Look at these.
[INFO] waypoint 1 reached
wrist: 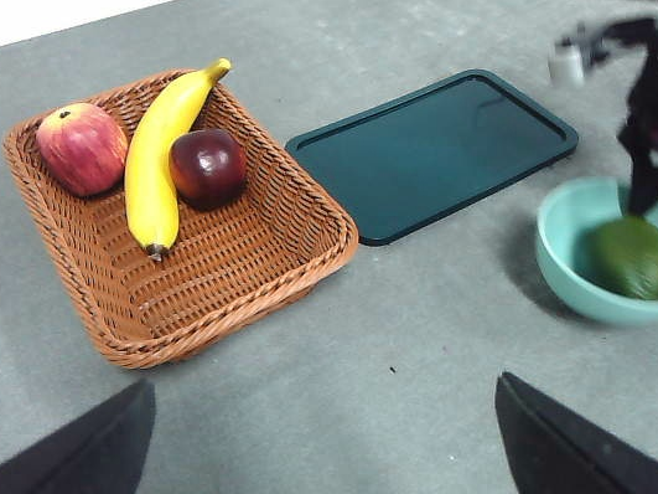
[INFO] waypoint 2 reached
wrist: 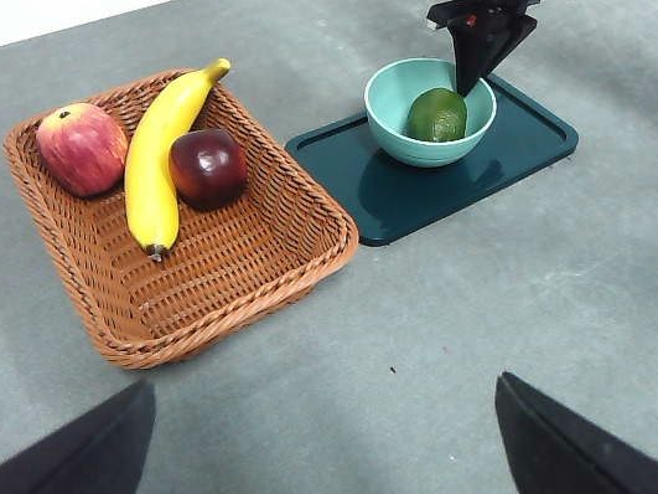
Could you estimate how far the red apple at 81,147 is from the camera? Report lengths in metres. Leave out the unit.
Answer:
0.46
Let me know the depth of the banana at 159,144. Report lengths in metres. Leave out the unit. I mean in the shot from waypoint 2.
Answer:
0.49
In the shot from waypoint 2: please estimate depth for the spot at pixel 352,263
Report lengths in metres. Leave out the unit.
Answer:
0.47
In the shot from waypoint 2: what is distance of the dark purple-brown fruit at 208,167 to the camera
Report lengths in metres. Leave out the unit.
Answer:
0.46
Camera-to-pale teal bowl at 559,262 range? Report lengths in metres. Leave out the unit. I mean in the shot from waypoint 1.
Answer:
0.40
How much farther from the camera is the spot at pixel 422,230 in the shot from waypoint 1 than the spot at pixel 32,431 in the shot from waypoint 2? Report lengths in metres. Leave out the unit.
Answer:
0.12
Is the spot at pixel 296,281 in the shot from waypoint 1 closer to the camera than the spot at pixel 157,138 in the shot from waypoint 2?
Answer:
yes
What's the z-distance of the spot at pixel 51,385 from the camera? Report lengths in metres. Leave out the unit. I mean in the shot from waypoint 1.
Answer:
0.40
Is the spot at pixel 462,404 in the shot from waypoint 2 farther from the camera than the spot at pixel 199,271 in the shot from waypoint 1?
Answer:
no
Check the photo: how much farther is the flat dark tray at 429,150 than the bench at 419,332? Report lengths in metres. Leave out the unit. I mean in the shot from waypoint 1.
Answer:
0.14
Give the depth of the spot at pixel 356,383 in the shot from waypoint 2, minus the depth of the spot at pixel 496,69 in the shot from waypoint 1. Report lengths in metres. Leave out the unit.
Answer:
-0.27
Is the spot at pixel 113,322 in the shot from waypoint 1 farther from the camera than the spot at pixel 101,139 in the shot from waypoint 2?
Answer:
no
